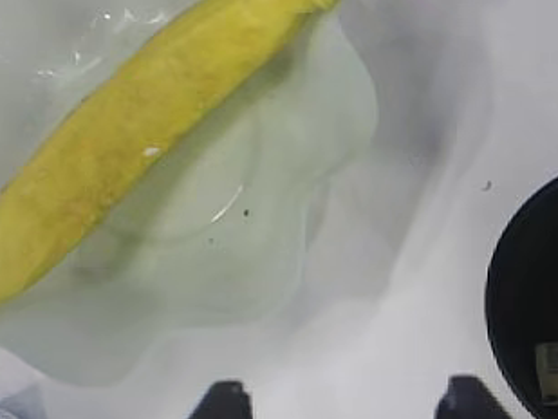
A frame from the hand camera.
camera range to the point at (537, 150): 35 centimeters
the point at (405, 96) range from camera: 37 centimeters
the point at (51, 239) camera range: 37 centimeters
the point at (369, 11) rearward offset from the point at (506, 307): 14 centimeters
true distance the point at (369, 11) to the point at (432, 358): 15 centimeters
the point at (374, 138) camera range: 37 centimeters
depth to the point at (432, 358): 34 centimeters
